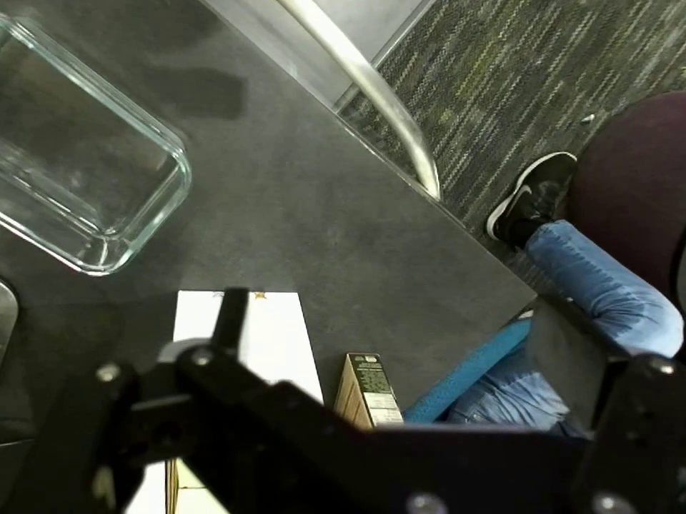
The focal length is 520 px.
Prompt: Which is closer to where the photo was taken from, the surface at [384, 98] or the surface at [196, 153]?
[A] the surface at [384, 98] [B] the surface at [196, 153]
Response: B

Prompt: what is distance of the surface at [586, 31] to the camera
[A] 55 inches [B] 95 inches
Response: A

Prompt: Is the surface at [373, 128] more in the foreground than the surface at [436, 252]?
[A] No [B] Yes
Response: A

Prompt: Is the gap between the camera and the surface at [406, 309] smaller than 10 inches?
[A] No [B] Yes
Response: A

